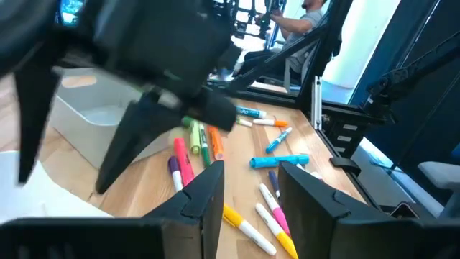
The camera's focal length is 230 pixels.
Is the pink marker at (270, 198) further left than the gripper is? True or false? False.
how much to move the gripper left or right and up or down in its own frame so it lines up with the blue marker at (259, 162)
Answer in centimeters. Right 3.6 cm / down 12.7 cm.
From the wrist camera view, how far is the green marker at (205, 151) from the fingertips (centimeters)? Roughly 28.9 cm.
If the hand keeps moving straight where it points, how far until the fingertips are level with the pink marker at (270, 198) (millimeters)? Roughly 184 mm.
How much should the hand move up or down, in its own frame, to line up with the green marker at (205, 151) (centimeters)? Down 10.9 cm.
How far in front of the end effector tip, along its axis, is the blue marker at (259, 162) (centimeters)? Roughly 25.6 cm.
